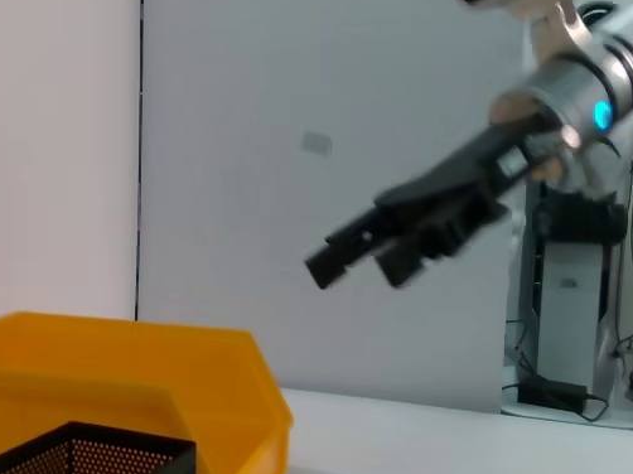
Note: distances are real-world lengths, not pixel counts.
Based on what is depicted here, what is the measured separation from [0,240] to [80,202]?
111 millimetres

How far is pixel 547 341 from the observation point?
2459 mm

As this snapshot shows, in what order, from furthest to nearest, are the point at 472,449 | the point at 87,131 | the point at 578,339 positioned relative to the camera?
1. the point at 578,339
2. the point at 87,131
3. the point at 472,449

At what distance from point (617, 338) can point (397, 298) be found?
5.830 ft

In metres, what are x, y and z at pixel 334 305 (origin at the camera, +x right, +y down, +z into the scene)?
(0.019, 0.073, 0.810)

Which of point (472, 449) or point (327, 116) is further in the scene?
point (327, 116)

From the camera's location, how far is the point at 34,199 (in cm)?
68.1

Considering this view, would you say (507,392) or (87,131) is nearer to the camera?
(87,131)

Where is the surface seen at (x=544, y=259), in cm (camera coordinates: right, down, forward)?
(71.9, 7.0, 243.3)

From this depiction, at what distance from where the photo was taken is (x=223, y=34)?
2.645 feet

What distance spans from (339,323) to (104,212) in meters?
0.27

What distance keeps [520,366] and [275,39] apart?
1.98 metres

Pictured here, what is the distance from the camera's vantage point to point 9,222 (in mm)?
653

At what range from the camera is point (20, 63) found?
649 mm

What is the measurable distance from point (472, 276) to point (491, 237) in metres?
0.04

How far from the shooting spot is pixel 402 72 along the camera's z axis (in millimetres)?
771

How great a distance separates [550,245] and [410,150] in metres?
1.75

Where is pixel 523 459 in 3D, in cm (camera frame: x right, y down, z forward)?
(17.3, 18.6, 64.7)

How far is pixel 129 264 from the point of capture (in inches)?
33.01

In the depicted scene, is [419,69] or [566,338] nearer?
[419,69]

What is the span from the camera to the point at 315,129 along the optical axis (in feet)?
2.61

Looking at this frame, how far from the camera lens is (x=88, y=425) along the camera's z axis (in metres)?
0.38

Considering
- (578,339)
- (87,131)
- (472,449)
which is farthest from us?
(578,339)
